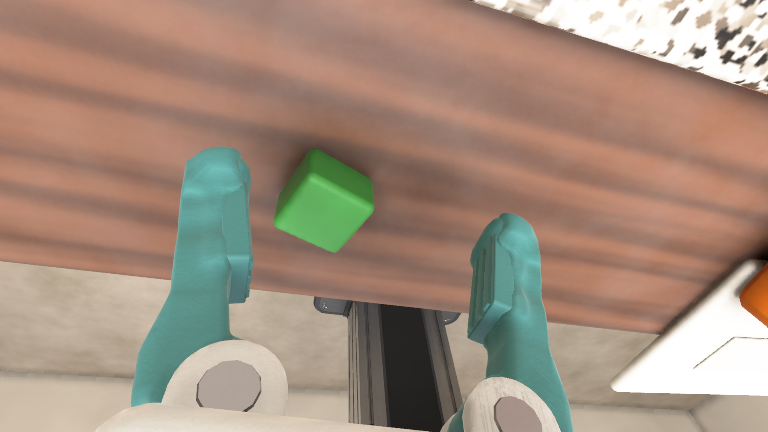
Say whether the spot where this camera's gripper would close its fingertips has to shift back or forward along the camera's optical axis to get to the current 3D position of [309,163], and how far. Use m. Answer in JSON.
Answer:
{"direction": "forward", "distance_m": 0.019}

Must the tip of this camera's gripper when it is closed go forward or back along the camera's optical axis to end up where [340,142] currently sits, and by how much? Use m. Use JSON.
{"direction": "forward", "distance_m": 0.029}

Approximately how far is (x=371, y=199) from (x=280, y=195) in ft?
0.126

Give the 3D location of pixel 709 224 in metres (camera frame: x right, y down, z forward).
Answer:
(0.167, 0.004, 0.198)

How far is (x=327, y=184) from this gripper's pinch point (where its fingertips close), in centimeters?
2.5

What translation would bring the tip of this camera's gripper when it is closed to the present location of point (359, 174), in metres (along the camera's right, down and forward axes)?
(-0.006, -0.015, 0.035)

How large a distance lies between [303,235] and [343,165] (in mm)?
32

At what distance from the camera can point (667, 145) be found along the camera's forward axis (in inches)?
6.50

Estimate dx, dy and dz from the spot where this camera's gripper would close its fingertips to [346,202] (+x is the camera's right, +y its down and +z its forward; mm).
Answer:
(-10, -3, 21)

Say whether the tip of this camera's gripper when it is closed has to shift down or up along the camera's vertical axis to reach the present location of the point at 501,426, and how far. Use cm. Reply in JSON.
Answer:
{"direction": "down", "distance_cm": 3.9}

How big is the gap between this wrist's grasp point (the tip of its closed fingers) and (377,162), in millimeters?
41

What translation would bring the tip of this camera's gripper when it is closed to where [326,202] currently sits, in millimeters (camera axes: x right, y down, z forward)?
(-17, -3, 20)

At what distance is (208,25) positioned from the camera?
12.3 cm

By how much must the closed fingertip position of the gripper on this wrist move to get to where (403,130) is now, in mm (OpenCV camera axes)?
(12, -31, 28)

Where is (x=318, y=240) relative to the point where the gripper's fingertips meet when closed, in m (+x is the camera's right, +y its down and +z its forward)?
(-0.022, 0.012, 0.032)

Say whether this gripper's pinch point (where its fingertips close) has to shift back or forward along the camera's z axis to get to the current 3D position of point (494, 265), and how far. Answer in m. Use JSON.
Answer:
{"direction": "back", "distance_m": 0.018}

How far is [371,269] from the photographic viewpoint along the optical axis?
200mm

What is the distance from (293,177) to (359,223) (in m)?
0.032

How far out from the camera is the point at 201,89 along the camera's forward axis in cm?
13.5

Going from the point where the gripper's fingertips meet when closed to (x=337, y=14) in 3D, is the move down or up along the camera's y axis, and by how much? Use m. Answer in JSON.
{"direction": "up", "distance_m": 0.062}
